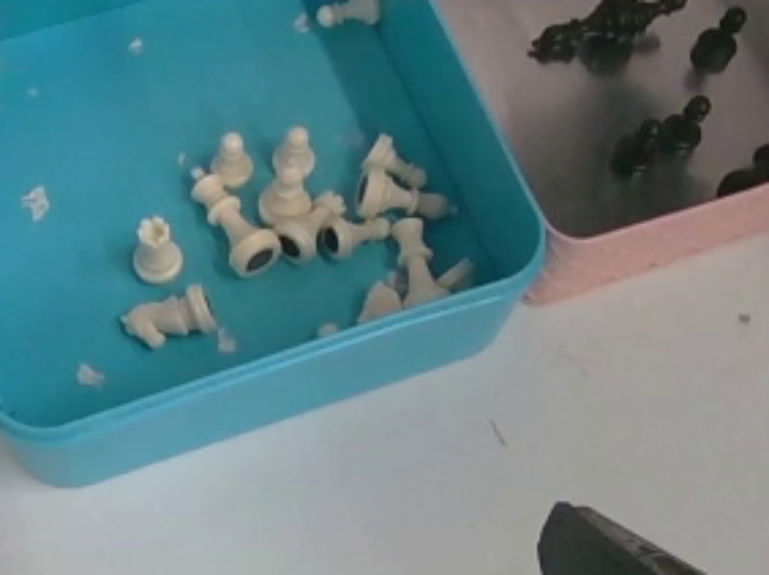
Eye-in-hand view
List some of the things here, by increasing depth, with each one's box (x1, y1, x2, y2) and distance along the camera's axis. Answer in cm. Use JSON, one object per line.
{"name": "white chess piece", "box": [120, 286, 218, 349], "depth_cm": 37.4}
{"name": "white chess piece", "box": [357, 281, 404, 324], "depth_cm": 37.4}
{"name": "white chess piece", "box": [191, 169, 281, 278], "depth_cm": 37.4}
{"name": "white chess piece", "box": [134, 215, 183, 286], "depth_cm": 37.5}
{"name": "white chess piece", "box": [319, 218, 390, 262], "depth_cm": 38.1}
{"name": "white chess piece", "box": [273, 193, 344, 264], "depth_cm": 38.1}
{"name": "white chess piece", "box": [355, 169, 450, 221], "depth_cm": 38.4}
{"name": "white chess piece", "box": [210, 134, 254, 191], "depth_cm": 39.3}
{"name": "black chess piece", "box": [611, 120, 660, 177], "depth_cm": 39.9}
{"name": "black chess piece", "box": [657, 95, 712, 158], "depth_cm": 40.2}
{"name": "black chess piece", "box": [690, 5, 747, 76], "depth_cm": 41.9}

